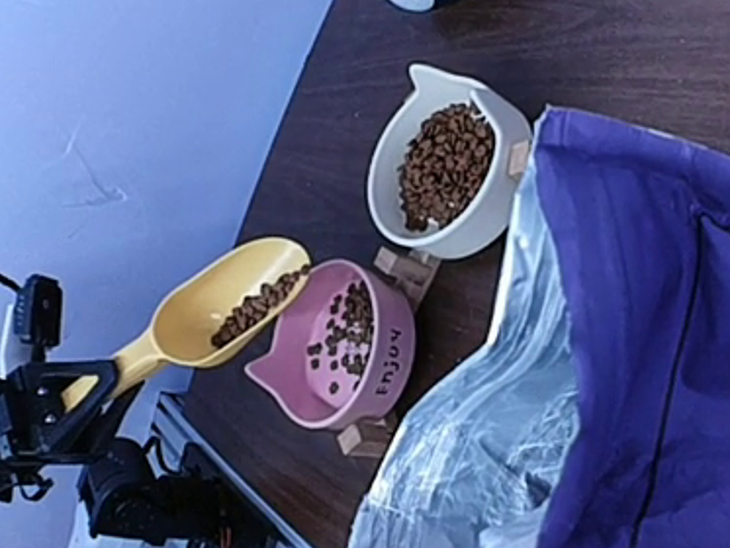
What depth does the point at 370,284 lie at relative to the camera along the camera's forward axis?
0.461m

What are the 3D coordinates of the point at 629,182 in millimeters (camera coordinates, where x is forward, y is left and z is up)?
(127, -54, 18)

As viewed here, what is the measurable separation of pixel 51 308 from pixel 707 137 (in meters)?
0.487

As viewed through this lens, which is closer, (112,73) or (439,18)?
(439,18)

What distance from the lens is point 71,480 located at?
2.454ft

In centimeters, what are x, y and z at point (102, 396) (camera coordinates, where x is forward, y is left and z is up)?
(43.3, 18.3, -8.5)

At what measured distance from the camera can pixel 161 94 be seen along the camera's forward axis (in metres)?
0.730

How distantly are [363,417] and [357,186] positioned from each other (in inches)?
9.07

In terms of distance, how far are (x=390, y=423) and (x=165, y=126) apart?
458mm

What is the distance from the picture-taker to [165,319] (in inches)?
17.76

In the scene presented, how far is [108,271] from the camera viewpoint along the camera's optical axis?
73.8 centimetres

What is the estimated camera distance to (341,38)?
2.332 ft

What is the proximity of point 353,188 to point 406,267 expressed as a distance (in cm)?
14.8

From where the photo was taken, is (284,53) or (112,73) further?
(284,53)

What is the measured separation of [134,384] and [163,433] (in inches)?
14.26

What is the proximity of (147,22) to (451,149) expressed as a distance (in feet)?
1.439

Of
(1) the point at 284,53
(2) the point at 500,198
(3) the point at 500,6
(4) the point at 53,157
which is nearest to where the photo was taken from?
(2) the point at 500,198

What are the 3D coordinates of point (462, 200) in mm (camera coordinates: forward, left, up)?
(450, -67, 50)

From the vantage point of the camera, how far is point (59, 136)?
2.213 feet

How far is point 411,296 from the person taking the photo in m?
0.495

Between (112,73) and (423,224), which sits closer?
(423,224)

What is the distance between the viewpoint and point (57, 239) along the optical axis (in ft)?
2.289

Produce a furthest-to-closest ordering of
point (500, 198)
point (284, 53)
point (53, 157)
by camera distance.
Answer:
point (284, 53) → point (53, 157) → point (500, 198)
